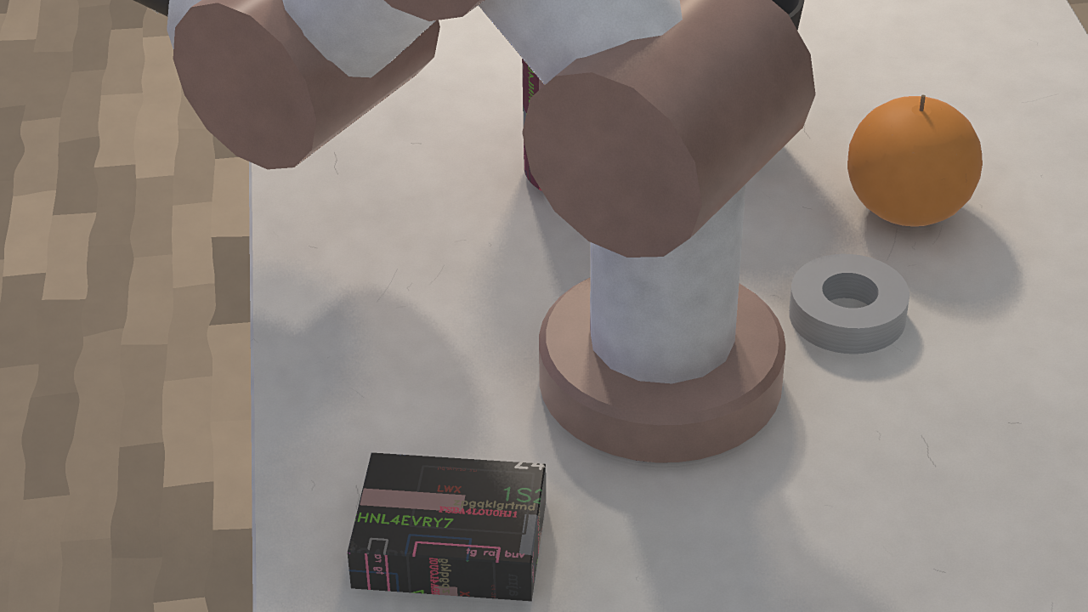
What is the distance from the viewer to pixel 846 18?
1405 mm

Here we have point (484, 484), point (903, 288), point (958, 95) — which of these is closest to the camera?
point (484, 484)

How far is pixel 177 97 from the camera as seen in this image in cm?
252.7

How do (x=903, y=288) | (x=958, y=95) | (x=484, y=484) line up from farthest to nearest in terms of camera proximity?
(x=958, y=95) → (x=903, y=288) → (x=484, y=484)

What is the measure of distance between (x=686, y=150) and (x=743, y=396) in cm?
17.8

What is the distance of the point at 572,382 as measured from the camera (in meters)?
1.062

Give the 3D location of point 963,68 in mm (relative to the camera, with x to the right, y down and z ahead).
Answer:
(283, -160, 1355)

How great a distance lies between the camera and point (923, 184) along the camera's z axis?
117.4 cm

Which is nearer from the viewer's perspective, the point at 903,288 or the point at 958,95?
the point at 903,288

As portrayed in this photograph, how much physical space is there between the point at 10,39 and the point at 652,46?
185.5cm

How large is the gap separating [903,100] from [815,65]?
0.555ft

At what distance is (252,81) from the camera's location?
3.571 feet

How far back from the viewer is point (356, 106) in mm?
1108

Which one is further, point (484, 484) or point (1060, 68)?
point (1060, 68)

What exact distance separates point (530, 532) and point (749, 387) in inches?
5.94

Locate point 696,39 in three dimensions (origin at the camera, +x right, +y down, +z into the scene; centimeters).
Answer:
(7.3, -12.7, 95.9)

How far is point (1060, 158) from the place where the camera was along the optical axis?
1.274 m

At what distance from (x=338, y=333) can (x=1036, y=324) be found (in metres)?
0.400

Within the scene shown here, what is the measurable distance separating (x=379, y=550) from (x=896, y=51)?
58.5 cm

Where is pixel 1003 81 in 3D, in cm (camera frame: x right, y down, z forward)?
(30.7, -15.0, 134.3)

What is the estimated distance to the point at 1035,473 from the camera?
3.468 ft

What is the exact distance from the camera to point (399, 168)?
50.06 inches
